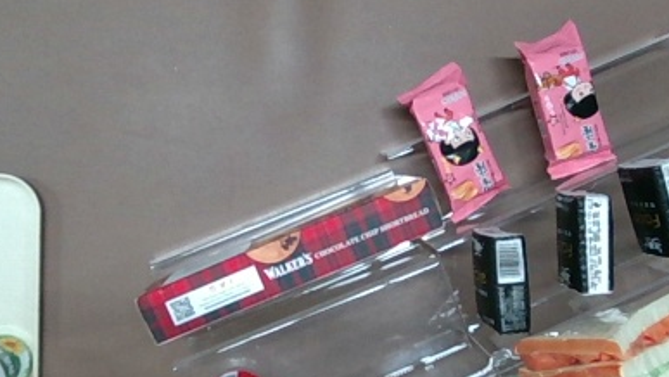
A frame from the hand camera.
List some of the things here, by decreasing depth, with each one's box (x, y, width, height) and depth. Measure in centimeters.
pink snack packet: [515, 21, 100, 159], 56.2 cm
pink snack packet: [398, 62, 110, 161], 55.8 cm
red plaid cookie box: [137, 178, 306, 164], 51.0 cm
small black box: [555, 192, 59, 102], 49.0 cm
small black box: [472, 228, 59, 106], 48.8 cm

